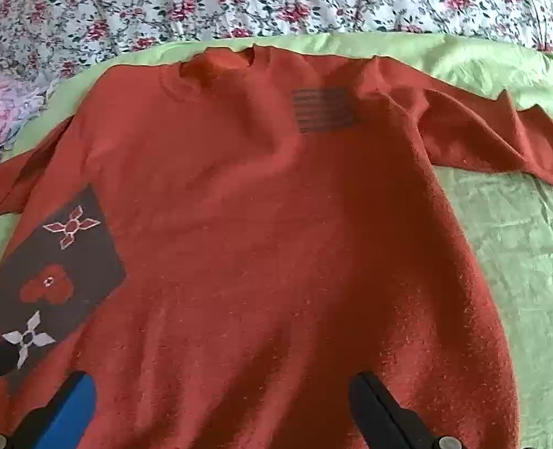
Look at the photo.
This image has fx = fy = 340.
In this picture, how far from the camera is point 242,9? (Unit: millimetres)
444
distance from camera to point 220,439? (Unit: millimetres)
171
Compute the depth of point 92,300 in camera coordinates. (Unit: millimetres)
246
